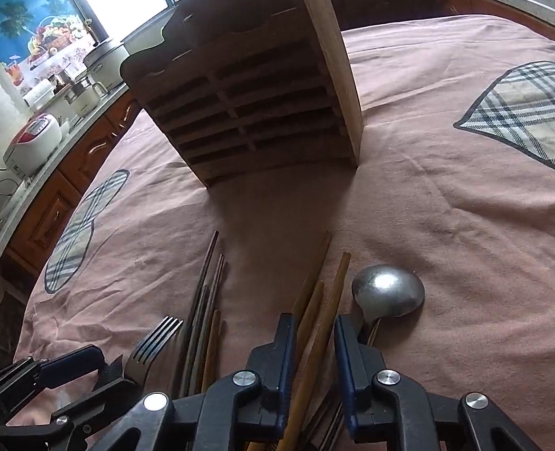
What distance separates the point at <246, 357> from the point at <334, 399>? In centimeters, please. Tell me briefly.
roughly 5.1 cm
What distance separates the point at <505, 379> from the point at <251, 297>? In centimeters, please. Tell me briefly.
roughly 13.3 cm
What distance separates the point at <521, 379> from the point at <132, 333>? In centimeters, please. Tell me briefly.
roughly 22.8 cm
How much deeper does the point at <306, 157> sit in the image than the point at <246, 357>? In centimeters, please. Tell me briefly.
My estimate is 6.9 cm.
